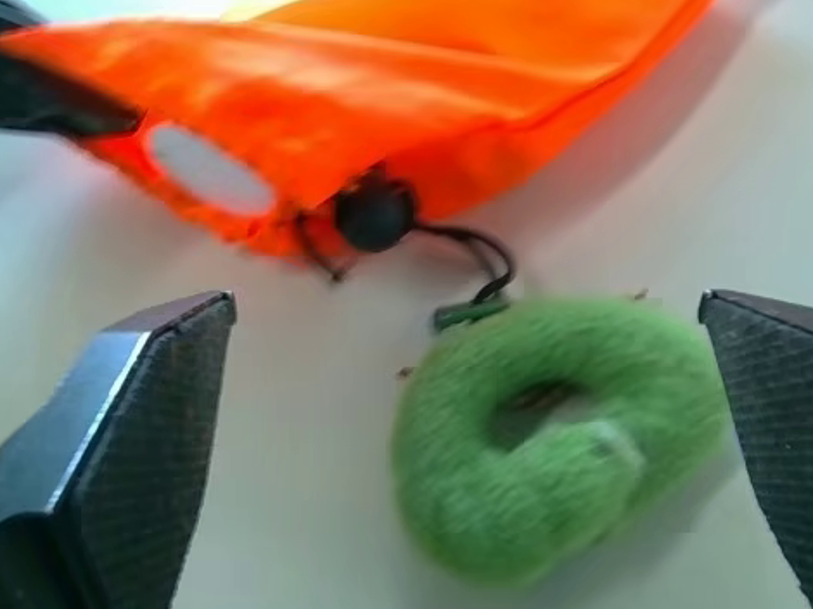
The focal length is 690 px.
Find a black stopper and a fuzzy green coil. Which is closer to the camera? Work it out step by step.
Black stopper: pixel (374, 213), depth ≈ 16.6 cm
Fuzzy green coil: pixel (552, 424), depth ≈ 14.1 cm
Depths: 14.1 < 16.6
Closer: fuzzy green coil
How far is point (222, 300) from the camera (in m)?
0.10
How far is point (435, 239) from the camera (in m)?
0.19
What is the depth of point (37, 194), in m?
0.22
